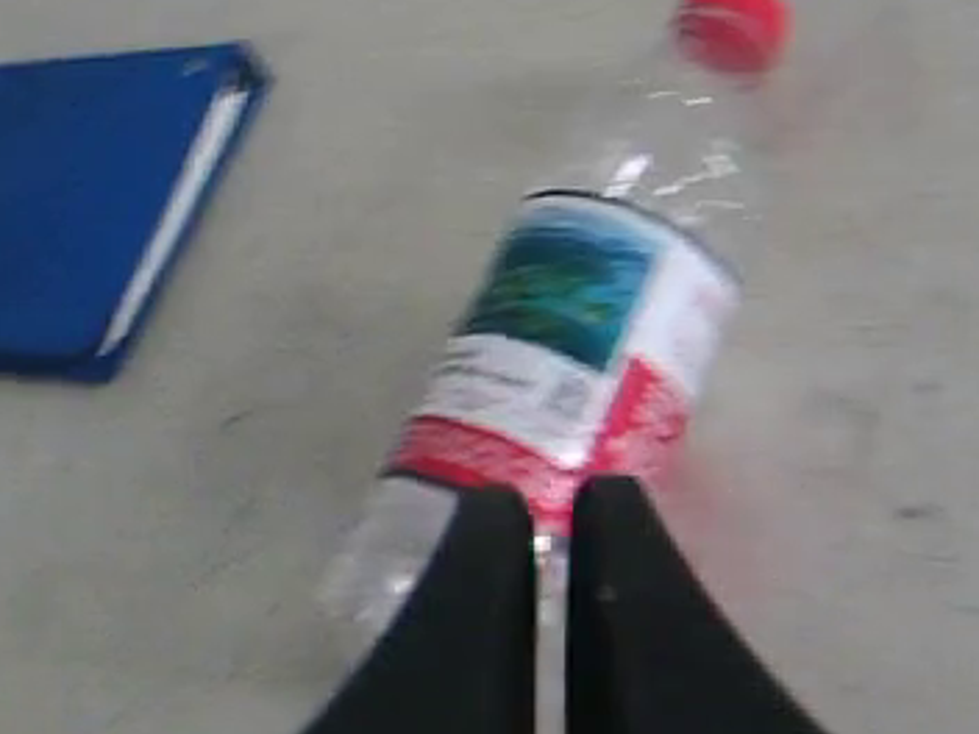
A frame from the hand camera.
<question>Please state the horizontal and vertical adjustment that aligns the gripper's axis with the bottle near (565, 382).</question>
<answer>0.8cm to the right and 8.0cm down</answer>
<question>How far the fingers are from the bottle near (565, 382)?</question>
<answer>20.7cm</answer>
